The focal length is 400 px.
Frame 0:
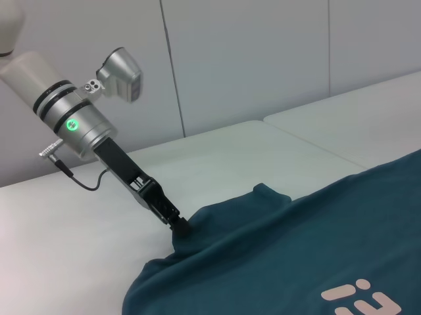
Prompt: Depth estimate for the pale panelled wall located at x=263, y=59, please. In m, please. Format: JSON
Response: {"value_m": 0.896}

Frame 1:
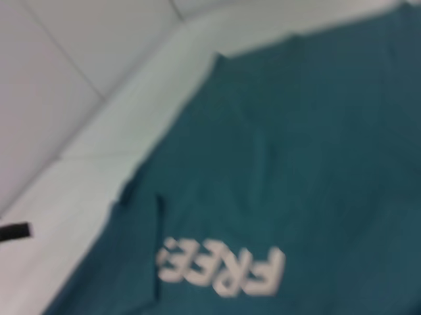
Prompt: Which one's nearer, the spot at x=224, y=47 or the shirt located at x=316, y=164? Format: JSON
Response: {"value": "shirt located at x=316, y=164"}

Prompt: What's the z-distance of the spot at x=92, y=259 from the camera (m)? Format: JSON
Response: {"value_m": 0.553}

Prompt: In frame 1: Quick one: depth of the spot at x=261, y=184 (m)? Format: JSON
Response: {"value_m": 0.481}

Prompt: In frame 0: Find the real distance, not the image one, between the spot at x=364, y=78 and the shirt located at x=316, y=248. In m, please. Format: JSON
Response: {"value_m": 0.695}

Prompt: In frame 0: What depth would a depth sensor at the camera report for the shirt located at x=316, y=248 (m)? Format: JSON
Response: {"value_m": 0.459}

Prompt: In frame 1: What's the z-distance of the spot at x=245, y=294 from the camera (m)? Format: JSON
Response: {"value_m": 0.376}

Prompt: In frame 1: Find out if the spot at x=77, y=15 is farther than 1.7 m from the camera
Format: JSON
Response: {"value": false}

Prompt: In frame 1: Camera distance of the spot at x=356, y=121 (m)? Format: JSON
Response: {"value_m": 0.477}

